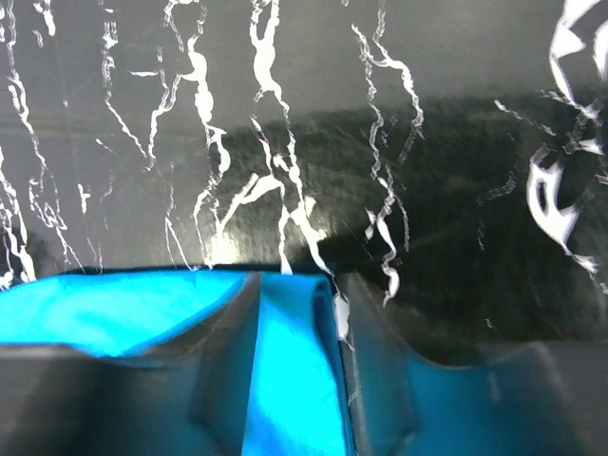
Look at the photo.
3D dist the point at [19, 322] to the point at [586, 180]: 29.3cm.
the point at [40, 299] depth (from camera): 21.9cm.
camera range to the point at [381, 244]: 14.4cm.
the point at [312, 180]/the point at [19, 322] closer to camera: The point at [312, 180].
